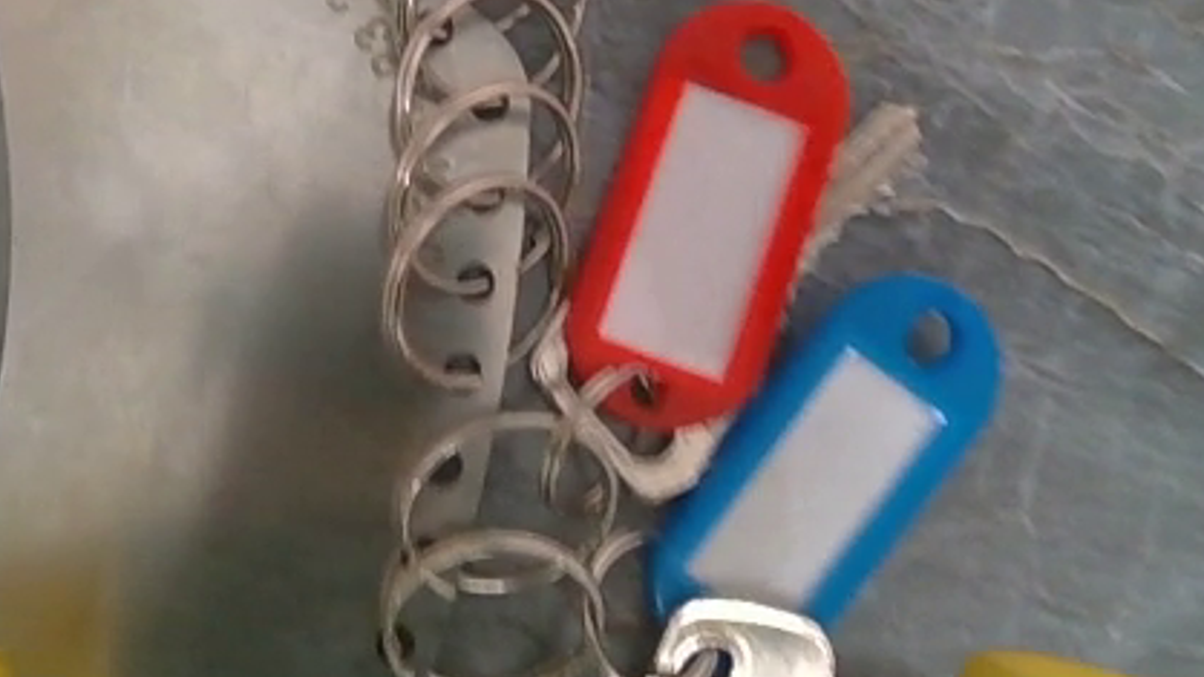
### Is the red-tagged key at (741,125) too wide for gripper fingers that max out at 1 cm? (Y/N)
Y

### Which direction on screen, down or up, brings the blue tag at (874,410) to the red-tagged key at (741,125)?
up

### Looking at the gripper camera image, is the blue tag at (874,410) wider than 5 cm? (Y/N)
N

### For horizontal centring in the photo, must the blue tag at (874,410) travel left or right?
left

